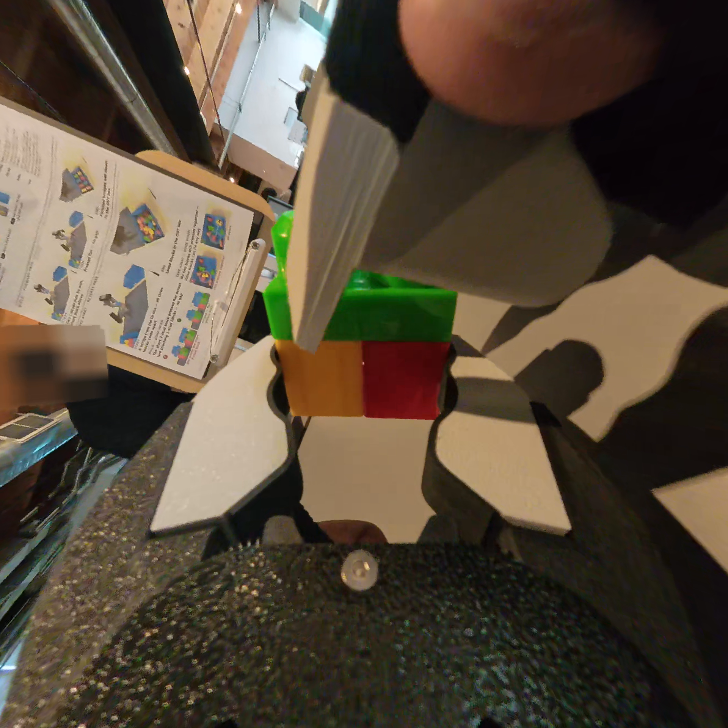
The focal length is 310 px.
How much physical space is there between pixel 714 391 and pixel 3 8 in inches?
167.54

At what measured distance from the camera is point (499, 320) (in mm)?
174

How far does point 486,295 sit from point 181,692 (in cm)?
8.0

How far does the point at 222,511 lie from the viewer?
6.1 centimetres

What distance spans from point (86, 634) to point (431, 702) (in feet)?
0.16

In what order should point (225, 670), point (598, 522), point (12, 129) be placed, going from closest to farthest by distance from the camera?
1. point (225, 670)
2. point (598, 522)
3. point (12, 129)

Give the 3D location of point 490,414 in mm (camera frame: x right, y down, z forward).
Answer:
(35, 14, 85)

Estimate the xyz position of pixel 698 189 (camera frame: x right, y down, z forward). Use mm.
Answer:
(62, -32, 57)

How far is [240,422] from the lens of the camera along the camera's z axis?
8.1 centimetres

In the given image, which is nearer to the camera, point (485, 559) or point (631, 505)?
point (485, 559)

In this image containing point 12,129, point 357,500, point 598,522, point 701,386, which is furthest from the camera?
point 12,129

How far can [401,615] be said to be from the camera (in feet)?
0.14

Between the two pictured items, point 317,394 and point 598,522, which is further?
point 317,394

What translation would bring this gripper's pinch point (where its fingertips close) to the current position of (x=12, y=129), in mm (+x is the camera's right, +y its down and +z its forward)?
(-499, -322, 291)

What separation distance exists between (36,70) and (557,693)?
15.062ft

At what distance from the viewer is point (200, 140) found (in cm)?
451.3

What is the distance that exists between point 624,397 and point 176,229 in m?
0.57

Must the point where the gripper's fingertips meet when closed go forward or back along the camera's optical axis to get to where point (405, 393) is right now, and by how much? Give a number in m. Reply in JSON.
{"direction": "back", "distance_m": 0.022}

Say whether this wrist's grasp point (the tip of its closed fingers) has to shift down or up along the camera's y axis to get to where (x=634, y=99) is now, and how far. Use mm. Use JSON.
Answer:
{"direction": "up", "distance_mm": 27}

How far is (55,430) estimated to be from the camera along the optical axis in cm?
371.2

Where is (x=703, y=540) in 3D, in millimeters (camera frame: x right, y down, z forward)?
(88, 46, 80)

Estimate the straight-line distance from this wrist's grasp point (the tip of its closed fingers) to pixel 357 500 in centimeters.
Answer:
16.4

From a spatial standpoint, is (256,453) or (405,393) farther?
(405,393)

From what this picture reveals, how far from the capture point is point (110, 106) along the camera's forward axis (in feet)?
11.31

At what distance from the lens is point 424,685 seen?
3.8cm

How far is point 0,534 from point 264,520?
6900mm

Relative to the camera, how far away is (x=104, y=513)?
0.199ft
